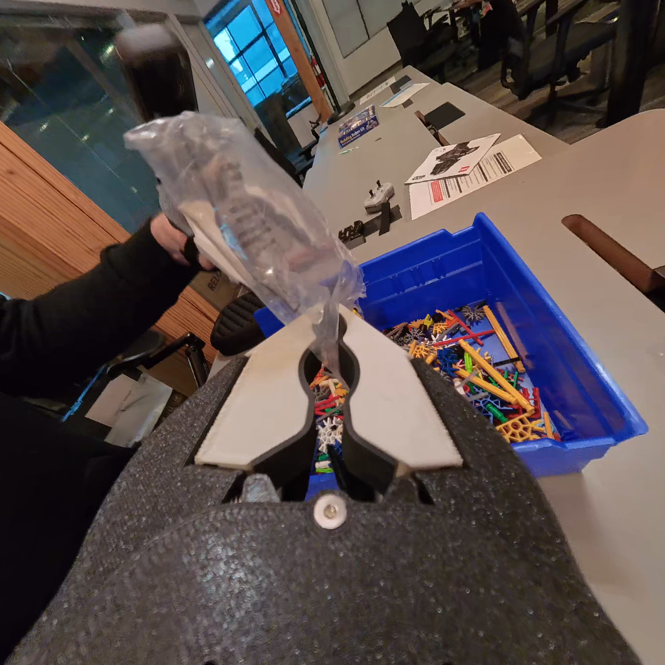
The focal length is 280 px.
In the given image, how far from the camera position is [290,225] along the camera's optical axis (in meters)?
0.083

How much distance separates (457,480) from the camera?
0.060m

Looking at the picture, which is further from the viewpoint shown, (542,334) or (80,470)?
(80,470)

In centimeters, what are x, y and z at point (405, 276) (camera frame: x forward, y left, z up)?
(30.8, -8.1, 6.2)

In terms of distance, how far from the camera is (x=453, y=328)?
309 mm

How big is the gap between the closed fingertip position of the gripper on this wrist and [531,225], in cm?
34.9

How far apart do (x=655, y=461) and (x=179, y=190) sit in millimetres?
302

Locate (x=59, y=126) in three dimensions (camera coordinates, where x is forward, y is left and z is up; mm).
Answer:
(2606, 2547, 1923)

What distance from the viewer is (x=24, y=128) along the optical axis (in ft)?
7.760

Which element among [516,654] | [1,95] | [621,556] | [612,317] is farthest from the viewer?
[1,95]

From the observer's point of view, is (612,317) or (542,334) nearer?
(542,334)

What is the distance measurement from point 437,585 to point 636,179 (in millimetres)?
488

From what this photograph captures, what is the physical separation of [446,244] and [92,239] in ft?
2.090

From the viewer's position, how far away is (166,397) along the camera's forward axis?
6.969 feet

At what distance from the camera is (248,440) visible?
0.223ft

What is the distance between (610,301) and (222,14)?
6.902m

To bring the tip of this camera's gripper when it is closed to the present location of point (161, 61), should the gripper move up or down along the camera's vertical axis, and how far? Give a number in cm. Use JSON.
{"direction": "up", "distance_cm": 16.8}

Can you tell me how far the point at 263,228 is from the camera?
0.263 ft

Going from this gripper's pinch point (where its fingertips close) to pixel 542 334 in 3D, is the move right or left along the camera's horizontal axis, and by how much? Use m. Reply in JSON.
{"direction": "right", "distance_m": 0.146}

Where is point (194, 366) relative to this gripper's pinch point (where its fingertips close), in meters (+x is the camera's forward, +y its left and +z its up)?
(0.378, 0.262, -0.080)

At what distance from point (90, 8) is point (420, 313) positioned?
4174 mm

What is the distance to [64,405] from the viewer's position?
2555mm

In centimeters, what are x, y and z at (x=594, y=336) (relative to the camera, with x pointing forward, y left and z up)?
(24.5, -23.0, -0.3)

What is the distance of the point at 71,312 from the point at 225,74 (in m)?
6.092

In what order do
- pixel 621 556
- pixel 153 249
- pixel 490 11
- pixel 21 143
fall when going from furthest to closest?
1. pixel 490 11
2. pixel 21 143
3. pixel 153 249
4. pixel 621 556

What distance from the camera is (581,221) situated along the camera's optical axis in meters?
0.326

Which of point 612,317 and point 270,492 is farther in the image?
point 612,317
